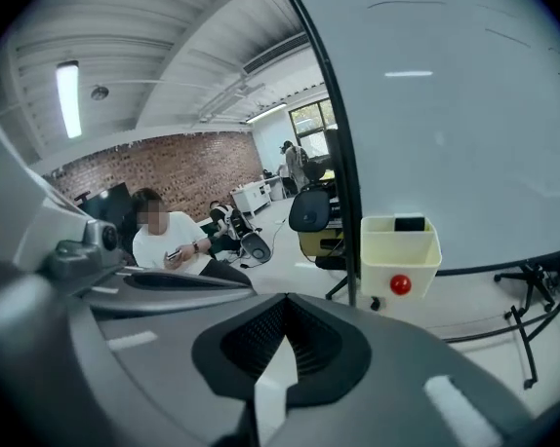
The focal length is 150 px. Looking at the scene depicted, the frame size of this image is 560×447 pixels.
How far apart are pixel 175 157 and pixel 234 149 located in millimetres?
1761

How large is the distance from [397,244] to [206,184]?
4069 millimetres

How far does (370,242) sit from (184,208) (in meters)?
3.815

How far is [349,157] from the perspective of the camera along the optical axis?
0.205 m

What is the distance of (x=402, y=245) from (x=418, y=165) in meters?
0.130

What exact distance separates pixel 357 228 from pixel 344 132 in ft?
0.559

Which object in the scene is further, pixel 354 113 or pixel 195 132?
pixel 195 132

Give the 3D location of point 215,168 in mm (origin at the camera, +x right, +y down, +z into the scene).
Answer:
(-1761, -1471, 3684)

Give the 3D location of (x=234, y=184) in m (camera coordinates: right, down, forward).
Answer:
(-1.329, -1.137, 4.143)

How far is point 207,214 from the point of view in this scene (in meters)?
3.574

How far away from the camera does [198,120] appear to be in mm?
3018

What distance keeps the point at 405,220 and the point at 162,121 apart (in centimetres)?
431.4

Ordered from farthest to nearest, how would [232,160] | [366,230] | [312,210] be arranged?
1. [232,160]
2. [312,210]
3. [366,230]

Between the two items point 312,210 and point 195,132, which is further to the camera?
point 195,132

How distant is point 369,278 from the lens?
20.6 cm

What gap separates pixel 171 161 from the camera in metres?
2.839

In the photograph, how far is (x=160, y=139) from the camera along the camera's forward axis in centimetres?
258.8

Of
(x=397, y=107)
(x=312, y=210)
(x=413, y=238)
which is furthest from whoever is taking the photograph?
(x=312, y=210)

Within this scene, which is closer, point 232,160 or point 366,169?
point 366,169

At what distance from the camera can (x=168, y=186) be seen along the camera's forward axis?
2.844m

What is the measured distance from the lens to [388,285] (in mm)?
187

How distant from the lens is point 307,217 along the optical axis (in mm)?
797

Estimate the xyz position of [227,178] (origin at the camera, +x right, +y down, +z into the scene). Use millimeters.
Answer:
(-1486, -1269, 3973)
